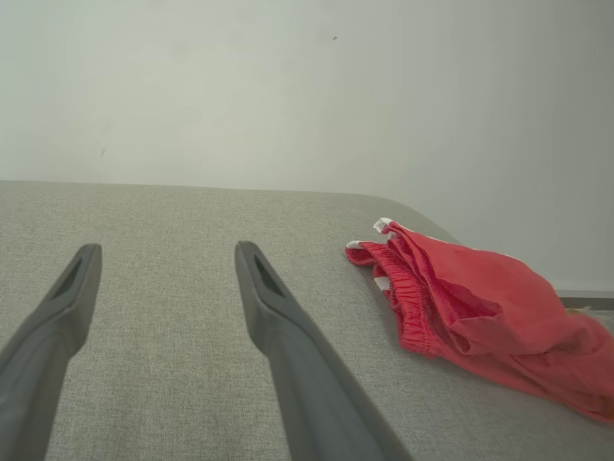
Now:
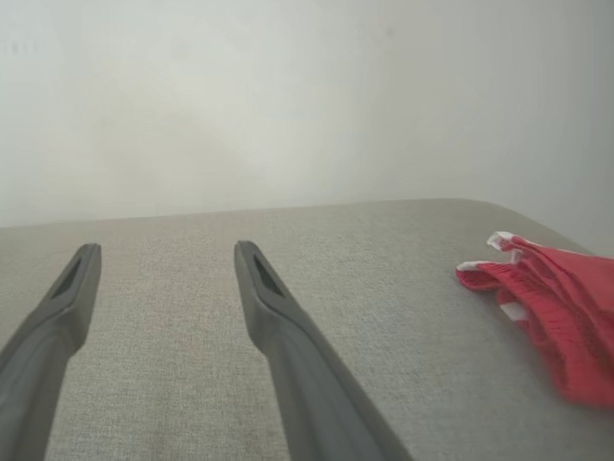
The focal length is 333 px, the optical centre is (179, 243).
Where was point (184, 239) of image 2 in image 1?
[120, 203]
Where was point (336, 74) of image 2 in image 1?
[282, 70]
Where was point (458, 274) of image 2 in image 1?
[347, 251]
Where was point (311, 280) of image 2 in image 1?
[225, 246]
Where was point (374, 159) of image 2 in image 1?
[309, 154]
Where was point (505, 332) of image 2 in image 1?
[371, 298]
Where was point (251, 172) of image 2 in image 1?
[198, 153]
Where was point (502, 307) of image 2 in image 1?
[375, 279]
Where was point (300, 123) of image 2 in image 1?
[246, 112]
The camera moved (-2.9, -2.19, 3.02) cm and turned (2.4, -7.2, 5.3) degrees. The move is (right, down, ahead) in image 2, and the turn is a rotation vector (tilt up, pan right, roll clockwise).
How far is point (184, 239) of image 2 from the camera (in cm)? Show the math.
Match in image 1: (120, 203)
Lens distortion: small
With the camera's turn undone = (120, 203) rotated by (-2.4, 7.2, -5.3) degrees = (160, 221)
Parallax in x = 160 − 184 = -24 px
Pixels from centre = 160 − 179 = -19 px
Depth = (focal length × move right − pixels from centre × move ahead) / parallax = (333 × (-2.9) − (-19) × 3.02) / (-24) = (-965.7 − (-57.38)) / (-24) = -908.32 / (-24) = 37.8 cm
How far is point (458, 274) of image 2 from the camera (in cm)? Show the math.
Match in image 1: (347, 251)
Lens distortion: too large to triangulate
Depth ≈ 26.9 cm
